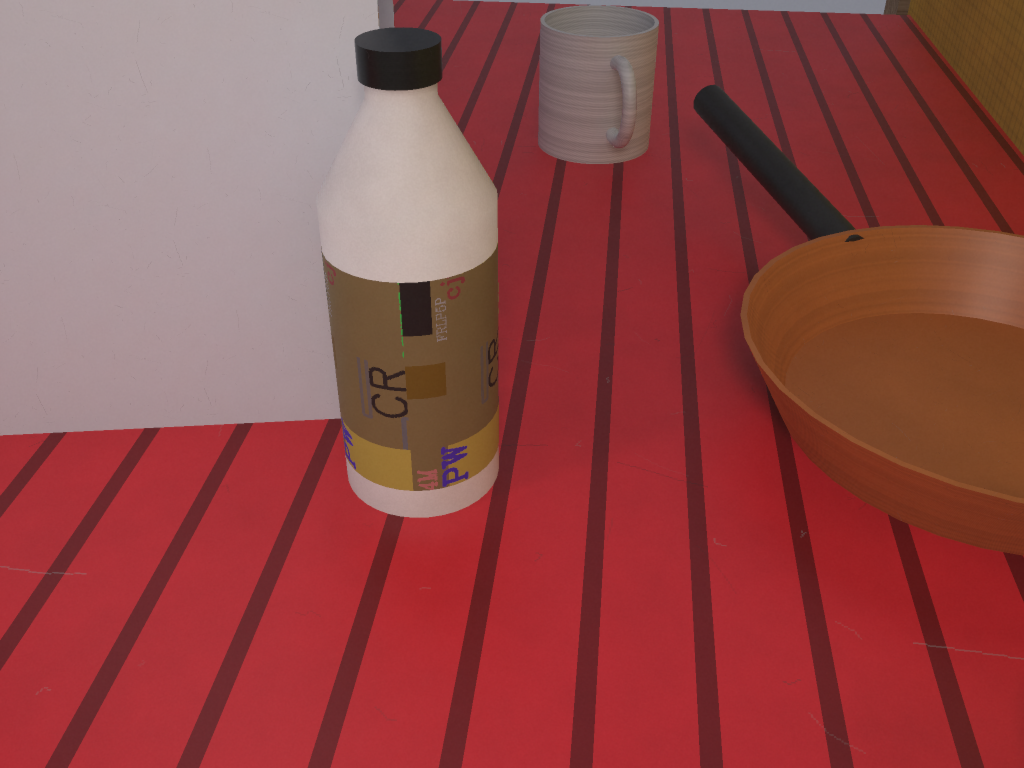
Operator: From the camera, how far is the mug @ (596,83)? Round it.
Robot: From the look of it, the mug @ (596,83) is 71 cm from the camera.
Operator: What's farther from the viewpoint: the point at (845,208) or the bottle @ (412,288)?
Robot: In this photo, of the point at (845,208) and the bottle @ (412,288), the more distant one is the point at (845,208).
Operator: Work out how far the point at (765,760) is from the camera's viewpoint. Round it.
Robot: From the look of it, the point at (765,760) is 33 cm from the camera.
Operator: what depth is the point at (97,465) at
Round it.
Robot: In camera coordinates, the point at (97,465) has a depth of 45 cm.
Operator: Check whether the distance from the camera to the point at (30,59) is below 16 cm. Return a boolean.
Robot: false
